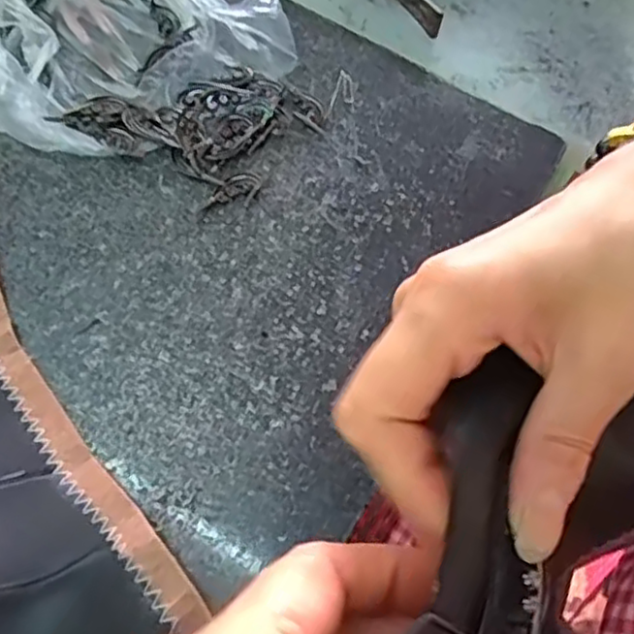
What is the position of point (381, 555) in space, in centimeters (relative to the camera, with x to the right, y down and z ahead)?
(1.6, 5.9, 17.2)

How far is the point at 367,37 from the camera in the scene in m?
0.461

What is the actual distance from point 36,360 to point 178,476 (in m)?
0.096

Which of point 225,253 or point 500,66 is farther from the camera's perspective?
point 500,66

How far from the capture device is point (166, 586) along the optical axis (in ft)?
0.984

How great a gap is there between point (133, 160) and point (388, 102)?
0.163 metres

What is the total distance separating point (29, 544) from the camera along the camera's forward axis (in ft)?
1.012

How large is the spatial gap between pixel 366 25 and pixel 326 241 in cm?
17.4

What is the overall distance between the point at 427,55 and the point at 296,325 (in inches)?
8.53

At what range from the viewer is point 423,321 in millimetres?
168

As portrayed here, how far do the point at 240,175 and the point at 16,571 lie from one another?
23.1cm

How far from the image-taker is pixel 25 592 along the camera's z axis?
0.296 metres

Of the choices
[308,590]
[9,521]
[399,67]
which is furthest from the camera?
[399,67]

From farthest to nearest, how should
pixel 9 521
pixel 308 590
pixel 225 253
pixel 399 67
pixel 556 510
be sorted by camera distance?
1. pixel 399 67
2. pixel 225 253
3. pixel 9 521
4. pixel 556 510
5. pixel 308 590

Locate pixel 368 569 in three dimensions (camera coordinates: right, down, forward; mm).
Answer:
(13, 61, 168)

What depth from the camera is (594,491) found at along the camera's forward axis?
0.719ft

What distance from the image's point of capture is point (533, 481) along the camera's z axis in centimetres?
18.0

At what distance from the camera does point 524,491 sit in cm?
18.1

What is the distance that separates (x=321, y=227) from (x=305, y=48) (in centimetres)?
13.7

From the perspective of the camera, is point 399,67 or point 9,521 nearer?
point 9,521

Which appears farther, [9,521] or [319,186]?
[319,186]

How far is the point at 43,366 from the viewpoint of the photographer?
361 millimetres

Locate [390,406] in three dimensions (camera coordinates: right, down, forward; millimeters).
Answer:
(18, 22, 167)
